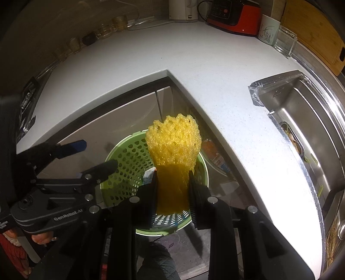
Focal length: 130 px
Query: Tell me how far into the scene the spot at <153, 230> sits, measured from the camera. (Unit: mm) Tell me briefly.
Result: It's 250 mm away.
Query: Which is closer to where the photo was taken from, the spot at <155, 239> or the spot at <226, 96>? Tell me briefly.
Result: That would be the spot at <226, 96>.
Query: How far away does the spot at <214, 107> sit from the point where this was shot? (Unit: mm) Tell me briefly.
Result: 181 mm from the camera.
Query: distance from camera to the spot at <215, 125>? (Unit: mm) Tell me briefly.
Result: The spot at <215, 125> sits about 169 mm away.
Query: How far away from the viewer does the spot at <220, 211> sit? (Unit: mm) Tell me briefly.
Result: The spot at <220, 211> sits about 66 mm away.
